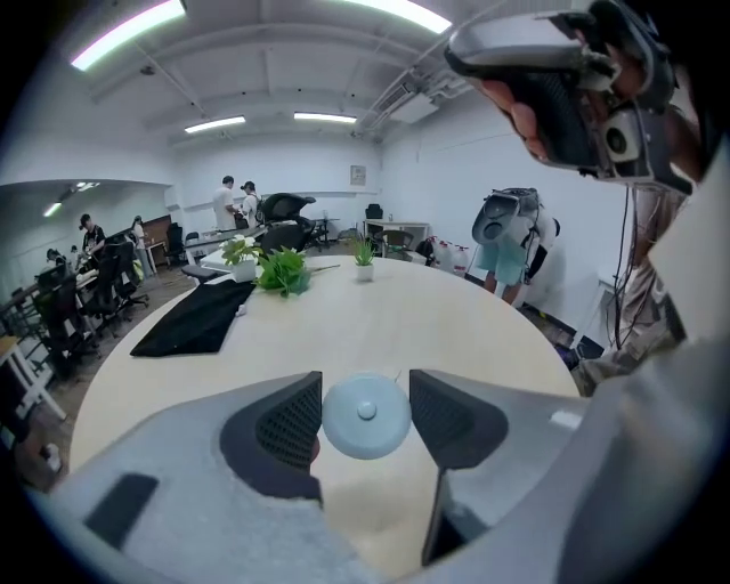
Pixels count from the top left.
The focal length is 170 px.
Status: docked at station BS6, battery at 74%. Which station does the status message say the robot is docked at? Station BS6
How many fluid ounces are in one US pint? There are 16 US fluid ounces in one US pint.
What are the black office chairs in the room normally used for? They are used for sitting on, usually while working at a desk.
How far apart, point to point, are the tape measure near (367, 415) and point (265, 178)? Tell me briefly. Roughly 510.2 centimetres.
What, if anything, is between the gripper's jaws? A round, pale blue lid-like object with a knob
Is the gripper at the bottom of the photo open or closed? Partly open, with a gap between the jaws
